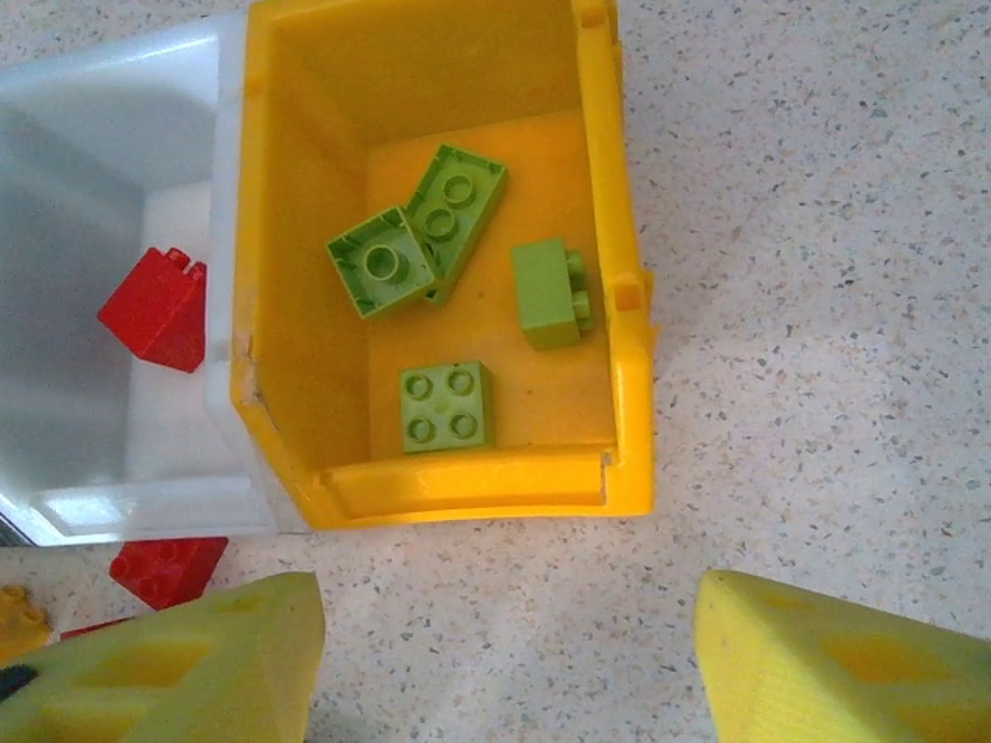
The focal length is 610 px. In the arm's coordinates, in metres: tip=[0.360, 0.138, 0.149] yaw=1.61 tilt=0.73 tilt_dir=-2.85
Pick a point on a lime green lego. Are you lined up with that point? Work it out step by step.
Lime green lego: at (445, 398)
Where the gripper would land, going straight down: (586, 558)
Offset right in the picture: about -0.047 m
Offset up in the picture: about 0.058 m
Picture right, in the arm's axes = (cos(yaw), sin(yaw)) = (cos(1.61), sin(1.61)) = (-0.039, 0.999)
Picture up, in the arm's axes = (-sin(yaw), cos(yaw)) = (-0.999, -0.039)
Move = offset right * picture right + offset up * picture up = -0.047 * (-0.039, 0.999) + 0.058 * (-0.999, -0.039) = (-0.056, -0.049) m
Goal = tip + move = (0.360, 0.138) + (-0.056, -0.049) = (0.304, 0.089) m
Distance to move = sqrt((-0.056)^2 + (-0.049)^2) = 0.074 m
Lined up (within 0.02 m)? 0.074 >= 0.02, so no
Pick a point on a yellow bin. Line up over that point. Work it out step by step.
Yellow bin: at (356, 84)
Where the gripper would land, going straight down: (586, 558)
Offset right in the picture: about -0.076 m
Offset up in the picture: about 0.178 m
Picture right, in the arm's axes = (cos(yaw), sin(yaw)) = (cos(1.61), sin(1.61)) = (-0.039, 0.999)
Picture up, in the arm's axes = (-sin(yaw), cos(yaw)) = (-0.999, -0.039)
Move = offset right * picture right + offset up * picture up = -0.076 * (-0.039, 0.999) + 0.178 * (-0.999, -0.039) = (-0.175, -0.083) m
Goal = tip + move = (0.360, 0.138) + (-0.175, -0.083) = (0.185, 0.055) m
Distance to move = sqrt((-0.175)^2 + (-0.083)^2) = 0.194 m
Lined up to begin with (within 0.02 m)? 0.194 >= 0.02, so no
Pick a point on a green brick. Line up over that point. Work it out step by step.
Green brick: at (456, 200)
Where the gripper would land, going straight down: (586, 558)
Offset right in the picture: about -0.046 m
Offset up in the picture: about 0.141 m
Picture right, in the arm's axes = (cos(yaw), sin(yaw)) = (cos(1.61), sin(1.61)) = (-0.039, 0.999)
Picture up, in the arm's axes = (-sin(yaw), cos(yaw)) = (-0.999, -0.039)
Move = offset right * picture right + offset up * picture up = -0.046 * (-0.039, 0.999) + 0.141 * (-0.999, -0.039) = (-0.139, -0.051) m
Goal = tip + move = (0.360, 0.138) + (-0.139, -0.051) = (0.221, 0.087) m
Distance to move = sqrt((-0.139)^2 + (-0.051)^2) = 0.148 m
Lined up to begin with (within 0.02 m)? 0.148 >= 0.02, so no
